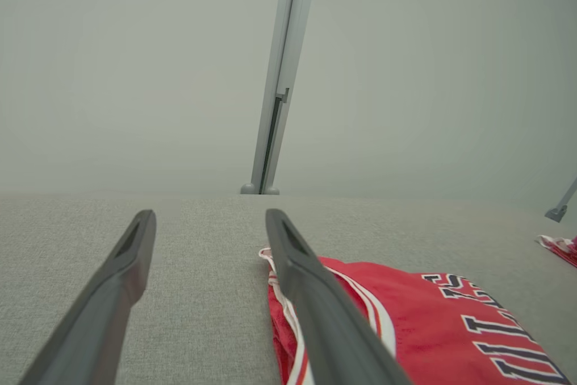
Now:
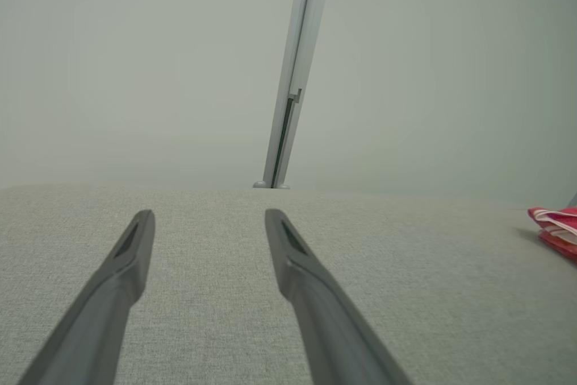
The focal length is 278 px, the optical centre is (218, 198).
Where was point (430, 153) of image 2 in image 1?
[421, 154]
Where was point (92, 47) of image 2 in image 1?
[67, 45]
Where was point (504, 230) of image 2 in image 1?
[502, 238]
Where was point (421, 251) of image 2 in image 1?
[417, 265]
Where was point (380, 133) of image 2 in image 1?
[371, 134]
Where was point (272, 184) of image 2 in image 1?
[260, 188]
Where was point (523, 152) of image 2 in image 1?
[515, 152]
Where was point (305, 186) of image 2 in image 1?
[295, 190]
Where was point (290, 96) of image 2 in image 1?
[278, 96]
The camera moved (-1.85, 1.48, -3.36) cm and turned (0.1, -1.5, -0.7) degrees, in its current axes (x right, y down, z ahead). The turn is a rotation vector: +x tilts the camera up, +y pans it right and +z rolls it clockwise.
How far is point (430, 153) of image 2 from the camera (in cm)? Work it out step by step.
In image 1: (421, 154)
Lens distortion: small
Without the rotation = (421, 154) rotated by (-0.1, 1.5, 0.7) degrees = (433, 156)
Disparity in x = 433 - 430 = 3 px, too small to triangulate
Estimated depth: about 79.3 cm
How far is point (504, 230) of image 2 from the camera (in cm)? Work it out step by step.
In image 1: (502, 238)
Lens distortion: too large to triangulate
Estimated depth: about 43.1 cm
